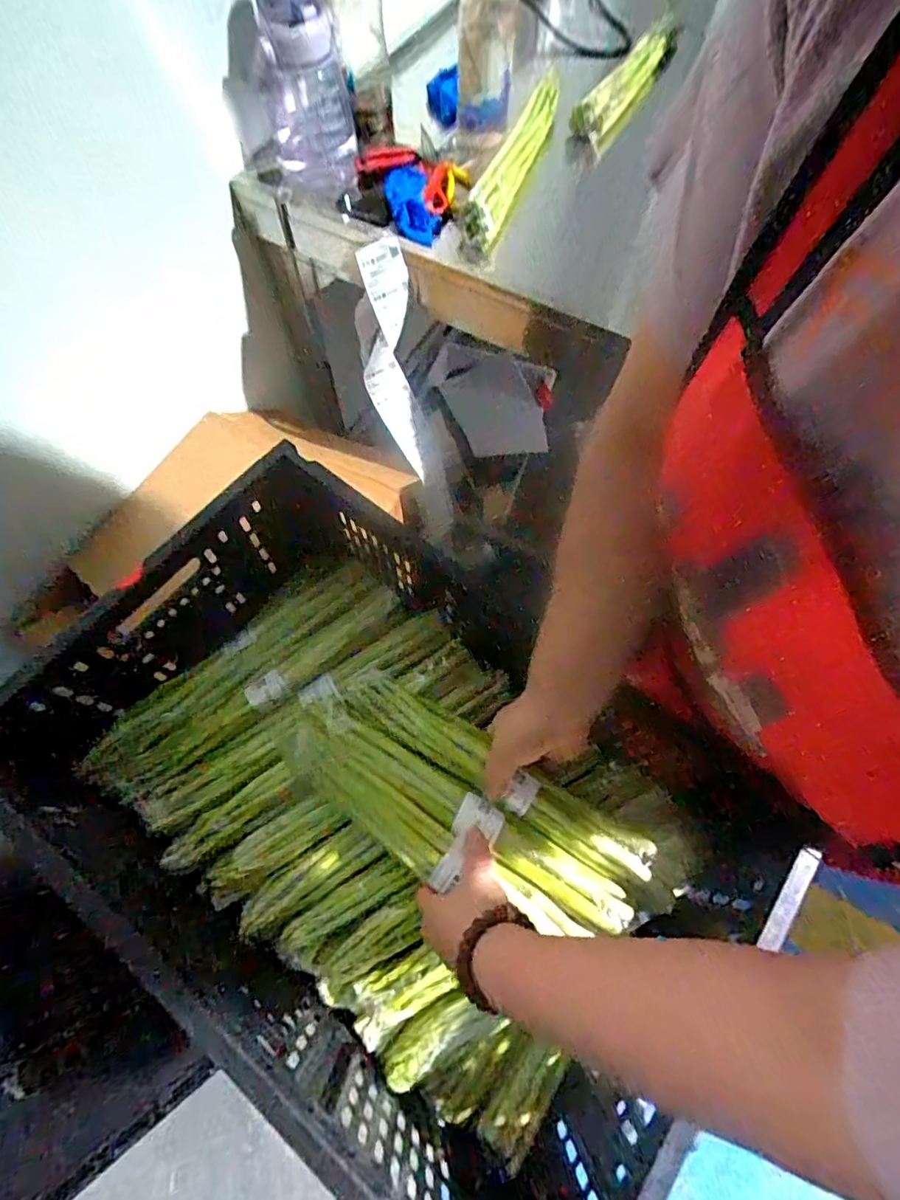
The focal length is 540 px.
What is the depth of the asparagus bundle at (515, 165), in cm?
76.4
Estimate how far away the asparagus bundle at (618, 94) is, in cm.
87.9
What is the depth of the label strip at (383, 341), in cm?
79.9
